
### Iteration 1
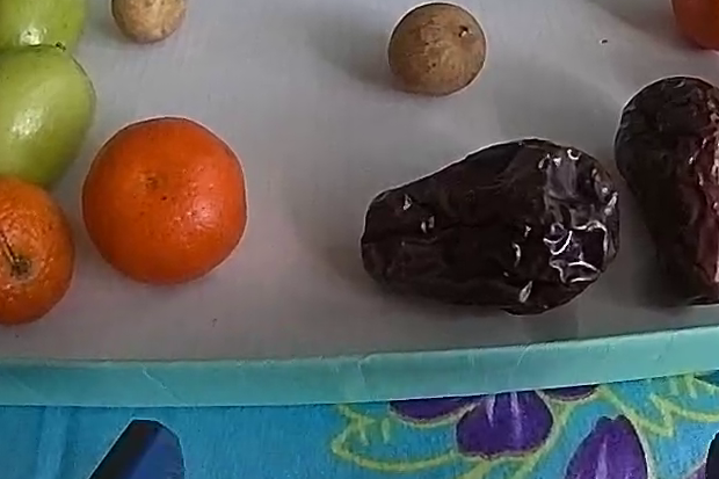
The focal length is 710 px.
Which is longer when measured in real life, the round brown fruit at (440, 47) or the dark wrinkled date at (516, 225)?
The dark wrinkled date
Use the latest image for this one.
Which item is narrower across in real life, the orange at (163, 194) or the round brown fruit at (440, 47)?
The round brown fruit

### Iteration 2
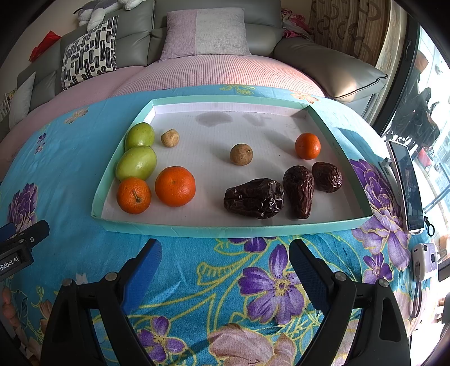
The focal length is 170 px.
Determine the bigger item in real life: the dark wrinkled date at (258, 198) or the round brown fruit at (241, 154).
The dark wrinkled date
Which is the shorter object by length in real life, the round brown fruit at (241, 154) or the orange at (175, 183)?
The round brown fruit
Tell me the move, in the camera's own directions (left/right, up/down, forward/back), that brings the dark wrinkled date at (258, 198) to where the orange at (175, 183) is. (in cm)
Left 7.1 centimeters, up 1.3 centimeters, forward 0.1 centimeters
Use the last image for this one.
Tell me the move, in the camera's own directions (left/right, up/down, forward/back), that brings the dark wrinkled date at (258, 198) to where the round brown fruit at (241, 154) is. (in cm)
Left 1.1 centimeters, up 4.7 centimeters, forward 3.7 centimeters
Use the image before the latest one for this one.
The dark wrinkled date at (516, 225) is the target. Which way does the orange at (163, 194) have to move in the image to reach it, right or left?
Right
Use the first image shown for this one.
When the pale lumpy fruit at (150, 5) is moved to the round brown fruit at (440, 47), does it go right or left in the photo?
Right
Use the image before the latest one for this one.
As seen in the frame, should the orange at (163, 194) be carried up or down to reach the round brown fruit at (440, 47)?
Up
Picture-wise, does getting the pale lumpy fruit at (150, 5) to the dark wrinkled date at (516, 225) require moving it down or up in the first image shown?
Down
